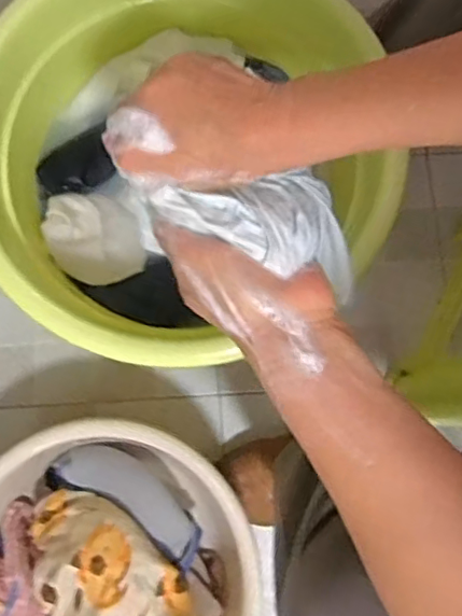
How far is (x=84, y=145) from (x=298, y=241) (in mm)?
348

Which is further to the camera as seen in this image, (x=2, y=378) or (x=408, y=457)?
(x=2, y=378)

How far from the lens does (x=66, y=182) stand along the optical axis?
1.935 ft

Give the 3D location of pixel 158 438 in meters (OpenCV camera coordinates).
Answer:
(-0.076, 0.131, 0.656)

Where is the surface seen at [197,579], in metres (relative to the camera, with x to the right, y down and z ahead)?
(-0.037, 0.284, 0.697)

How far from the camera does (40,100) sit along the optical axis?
583 millimetres

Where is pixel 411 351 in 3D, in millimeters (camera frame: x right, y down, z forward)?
(222, 48, 766)

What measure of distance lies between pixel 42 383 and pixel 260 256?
52.5cm

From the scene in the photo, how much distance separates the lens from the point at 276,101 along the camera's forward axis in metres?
0.317

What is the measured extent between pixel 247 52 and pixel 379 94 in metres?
0.334

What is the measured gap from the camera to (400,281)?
0.786m

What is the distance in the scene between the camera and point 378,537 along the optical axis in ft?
0.993

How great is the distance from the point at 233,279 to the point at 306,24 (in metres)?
0.323

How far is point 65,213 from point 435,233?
467 mm

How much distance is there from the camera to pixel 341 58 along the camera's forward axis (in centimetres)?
51.9

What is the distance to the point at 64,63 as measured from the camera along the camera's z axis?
22.84 inches

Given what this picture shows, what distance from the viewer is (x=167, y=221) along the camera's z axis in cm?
34.3

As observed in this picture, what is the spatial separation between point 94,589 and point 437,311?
46.5 centimetres

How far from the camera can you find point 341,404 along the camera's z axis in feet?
1.021
